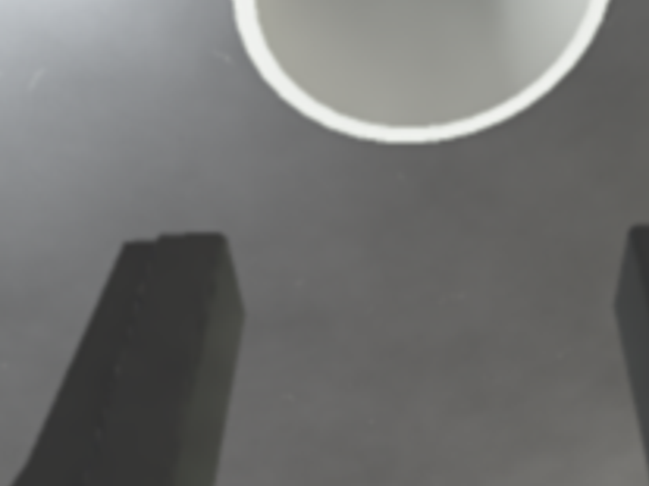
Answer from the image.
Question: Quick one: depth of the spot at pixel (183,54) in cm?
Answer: Roughly 25cm.

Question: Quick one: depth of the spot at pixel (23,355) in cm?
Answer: Roughly 33cm.

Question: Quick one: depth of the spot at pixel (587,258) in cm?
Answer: Roughly 33cm.

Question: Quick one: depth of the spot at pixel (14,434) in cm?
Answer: Roughly 37cm.

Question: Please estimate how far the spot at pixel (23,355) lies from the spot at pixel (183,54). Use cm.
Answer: roughly 14cm

